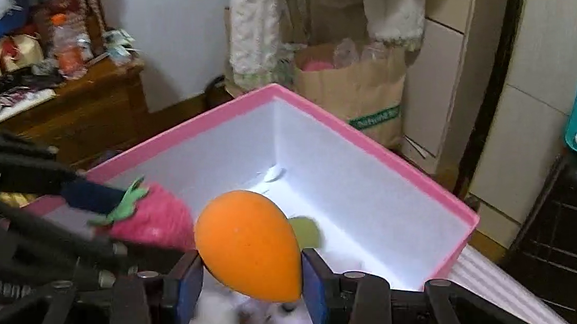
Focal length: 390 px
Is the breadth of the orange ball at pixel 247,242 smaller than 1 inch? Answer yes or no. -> no
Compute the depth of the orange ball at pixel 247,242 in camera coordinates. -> I'd say 13.5 centimetres.
